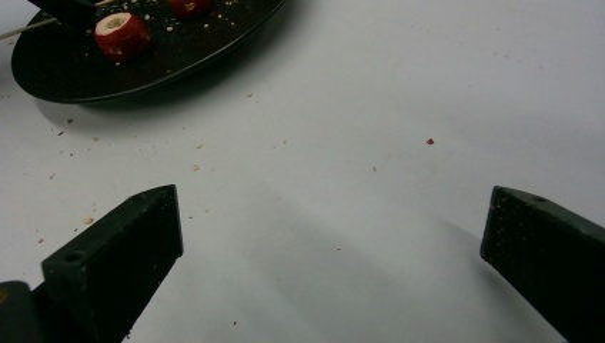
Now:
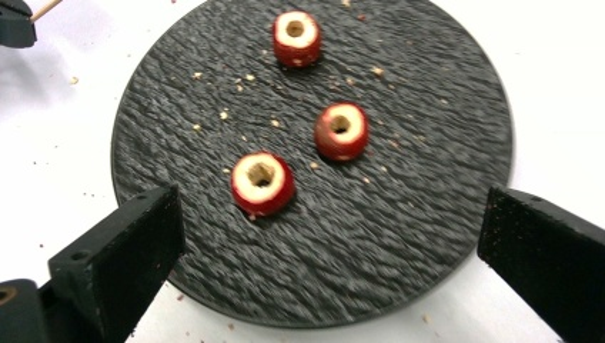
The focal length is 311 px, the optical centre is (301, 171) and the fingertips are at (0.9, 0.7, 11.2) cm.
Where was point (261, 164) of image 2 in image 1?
[118, 17]
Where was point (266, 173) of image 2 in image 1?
[120, 21]
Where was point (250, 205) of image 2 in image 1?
[105, 39]
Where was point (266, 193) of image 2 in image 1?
[115, 28]
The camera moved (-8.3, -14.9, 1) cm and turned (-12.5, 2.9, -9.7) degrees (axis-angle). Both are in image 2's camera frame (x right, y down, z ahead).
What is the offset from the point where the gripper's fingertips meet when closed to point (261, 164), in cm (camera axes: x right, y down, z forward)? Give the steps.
Match in image 1: (118, 17)
Lens distortion: small
With the camera's turn undone = (118, 17) rotated by (12.5, -2.9, 9.7) degrees = (104, -125)
Disparity in y = -125 - 164 = -289 px
Pixels from centre = -125 - 171 = -296 px
Depth = (focal length * move down - pixels from centre * move ahead) / disparity = (311 * (-14.9) - (-296) * 1) / (-289) = (-4633.9 - (-296)) / (-289) = -4337.9 / (-289) = 15.0 cm
Right of the camera = (x - centre x) * depth / focal length = (261 - 301) * 15.0 / 311 = -1.9 cm
Down from the camera = (y - centre y) * depth / focal length = (164 - 171) * 15.0 / 311 = -0.3 cm
From the fingertips = (right, down, depth) - fingertips = (-1.9, -0.3, 15.0) - (0.9, 0.7, 11.2) = (-2.8, -1.0, 3.8) cm
Between the fingers? no
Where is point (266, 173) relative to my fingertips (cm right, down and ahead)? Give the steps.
Match in image 1: (120, 21)
Lens distortion: small
With the camera's turn undone = (120, 21) rotated by (12.5, -2.9, 9.7) degrees = (106, -119)
Disparity in y = -119 - 173 = -292 px
Pixels from centre = -119 - 171 = -290 px
Depth = (focal length * move down - pixels from centre * move ahead) / disparity = (311 * (-14.9) - (-290) * 1) / (-292) = (-4633.9 - (-290)) / (-292) = -4343.9 / (-292) = 14.9 cm
Right of the camera = (x - centre x) * depth / focal length = (266 - 301) * 14.9 / 311 = -1.7 cm
Down from the camera = (y - centre y) * depth / focal length = (173 - 171) * 14.9 / 311 = 0.1 cm
From the fingertips = (right, down, depth) - fingertips = (-1.7, 0.1, 14.9) - (0.9, 0.7, 11.2) = (-2.6, -0.6, 3.7) cm
Between the fingers? no
